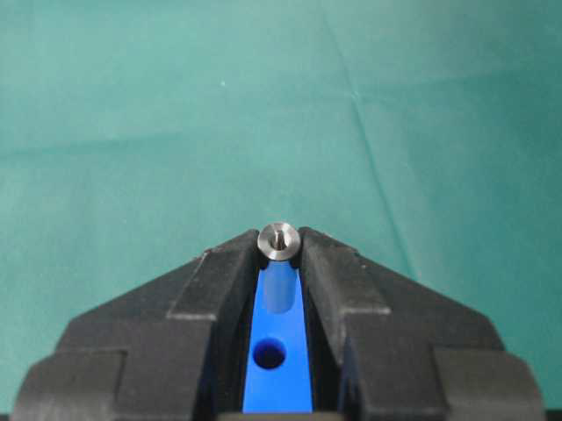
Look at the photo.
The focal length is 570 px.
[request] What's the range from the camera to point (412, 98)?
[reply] Depth: 0.319 m.
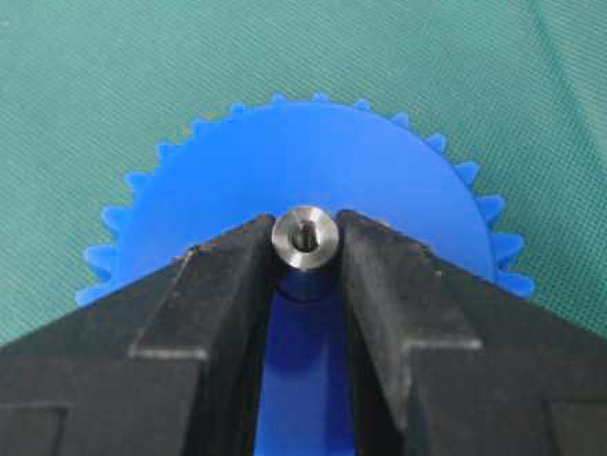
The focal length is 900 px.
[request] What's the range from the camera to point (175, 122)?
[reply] Depth: 0.217 m.
